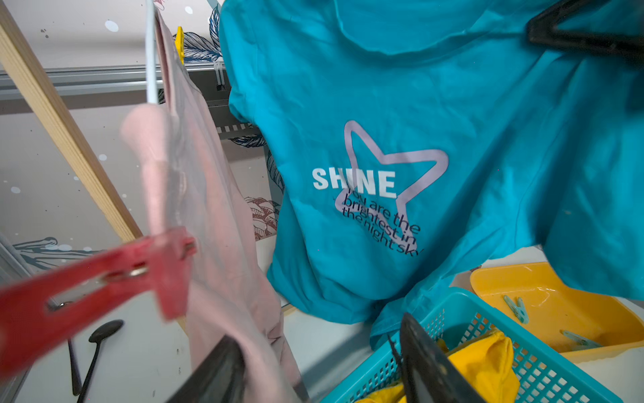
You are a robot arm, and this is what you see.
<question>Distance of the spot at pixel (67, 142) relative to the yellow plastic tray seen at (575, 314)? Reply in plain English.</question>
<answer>The estimated distance from the spot at pixel (67, 142) to the yellow plastic tray seen at (575, 314) is 81.3 centimeters.</answer>
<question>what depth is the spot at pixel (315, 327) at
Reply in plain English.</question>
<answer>The distance between the lens and the spot at pixel (315, 327) is 45.0 centimeters.</answer>
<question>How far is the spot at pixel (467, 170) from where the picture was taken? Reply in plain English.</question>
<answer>The distance from the camera to the spot at pixel (467, 170) is 23.2 centimeters.</answer>
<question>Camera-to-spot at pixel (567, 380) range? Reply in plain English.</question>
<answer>The picture puts the spot at pixel (567, 380) at a depth of 29.2 centimeters.</answer>
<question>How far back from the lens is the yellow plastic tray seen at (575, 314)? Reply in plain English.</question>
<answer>The distance from the camera to the yellow plastic tray seen at (575, 314) comes out to 45.4 centimeters.</answer>
